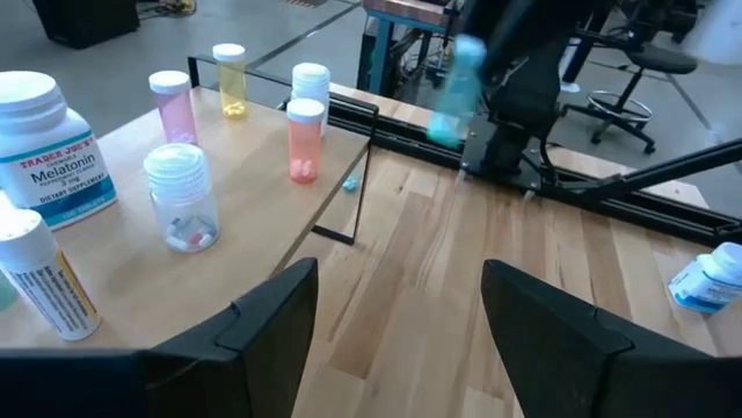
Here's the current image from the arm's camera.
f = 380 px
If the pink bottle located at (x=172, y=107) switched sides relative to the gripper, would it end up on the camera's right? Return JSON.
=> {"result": "yes"}
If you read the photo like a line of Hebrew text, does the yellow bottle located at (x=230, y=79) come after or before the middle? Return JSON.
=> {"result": "after"}
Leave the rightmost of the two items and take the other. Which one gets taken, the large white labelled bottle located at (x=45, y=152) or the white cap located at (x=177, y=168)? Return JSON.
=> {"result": "the large white labelled bottle"}
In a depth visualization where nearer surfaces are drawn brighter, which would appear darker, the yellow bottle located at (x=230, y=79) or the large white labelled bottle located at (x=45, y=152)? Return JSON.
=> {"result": "the yellow bottle"}
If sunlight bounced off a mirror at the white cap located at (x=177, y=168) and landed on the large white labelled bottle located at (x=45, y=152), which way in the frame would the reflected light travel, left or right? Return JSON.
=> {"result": "left"}
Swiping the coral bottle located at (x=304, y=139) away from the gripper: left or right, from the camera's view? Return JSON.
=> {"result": "left"}
